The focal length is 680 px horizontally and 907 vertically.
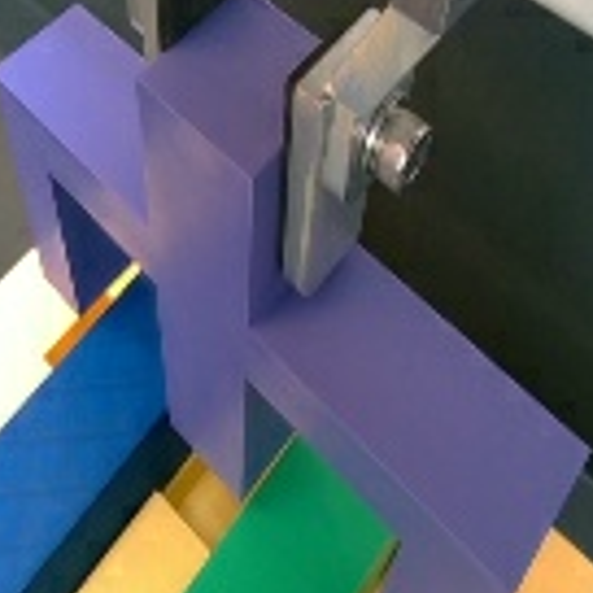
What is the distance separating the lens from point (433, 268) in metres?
0.315

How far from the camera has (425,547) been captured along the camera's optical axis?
0.466 feet

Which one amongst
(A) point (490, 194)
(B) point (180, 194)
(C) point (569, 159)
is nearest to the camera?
(B) point (180, 194)

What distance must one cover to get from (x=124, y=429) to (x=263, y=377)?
2.93 inches

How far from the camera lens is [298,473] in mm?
208

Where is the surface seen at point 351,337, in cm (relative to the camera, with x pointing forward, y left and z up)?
(15.2, -1.2, -0.7)

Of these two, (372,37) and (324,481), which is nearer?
(372,37)

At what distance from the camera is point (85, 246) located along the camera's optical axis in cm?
21.6

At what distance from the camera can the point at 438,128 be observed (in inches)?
11.17

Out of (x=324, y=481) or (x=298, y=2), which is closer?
(x=324, y=481)

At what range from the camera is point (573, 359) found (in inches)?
11.32

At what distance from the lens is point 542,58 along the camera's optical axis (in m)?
0.247

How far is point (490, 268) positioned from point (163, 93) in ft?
0.644

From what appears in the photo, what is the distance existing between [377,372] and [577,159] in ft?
0.463

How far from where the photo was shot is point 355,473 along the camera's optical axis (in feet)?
0.486

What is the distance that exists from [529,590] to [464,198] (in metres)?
0.120

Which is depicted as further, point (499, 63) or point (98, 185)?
point (499, 63)

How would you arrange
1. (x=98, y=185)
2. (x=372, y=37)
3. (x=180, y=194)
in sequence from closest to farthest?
(x=372, y=37) → (x=180, y=194) → (x=98, y=185)

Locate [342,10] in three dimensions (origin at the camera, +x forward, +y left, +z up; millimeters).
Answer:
(285, -18, 87)

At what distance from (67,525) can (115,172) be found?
0.271ft

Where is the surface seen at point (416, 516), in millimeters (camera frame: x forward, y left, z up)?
(139, -24, -33)

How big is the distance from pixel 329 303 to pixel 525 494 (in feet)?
0.164

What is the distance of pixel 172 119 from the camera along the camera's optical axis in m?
0.132
